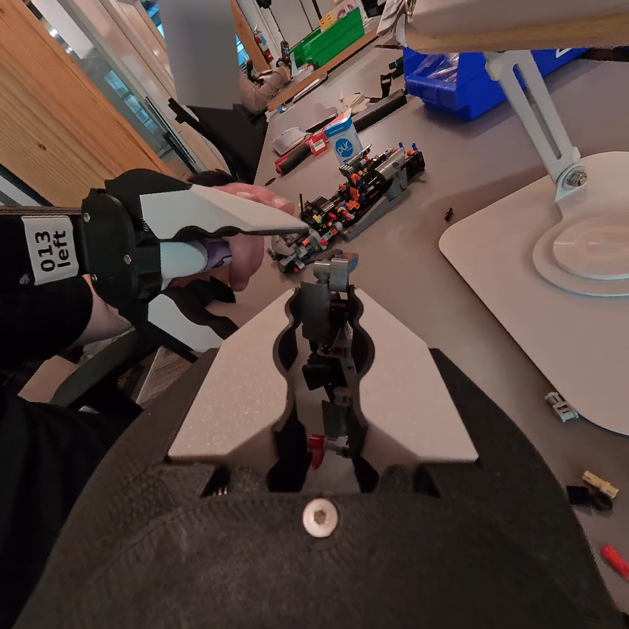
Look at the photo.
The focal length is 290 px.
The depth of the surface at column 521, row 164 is 307 millimeters.
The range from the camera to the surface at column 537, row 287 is 210 millimeters.
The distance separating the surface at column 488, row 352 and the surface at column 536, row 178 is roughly 204 millimeters.
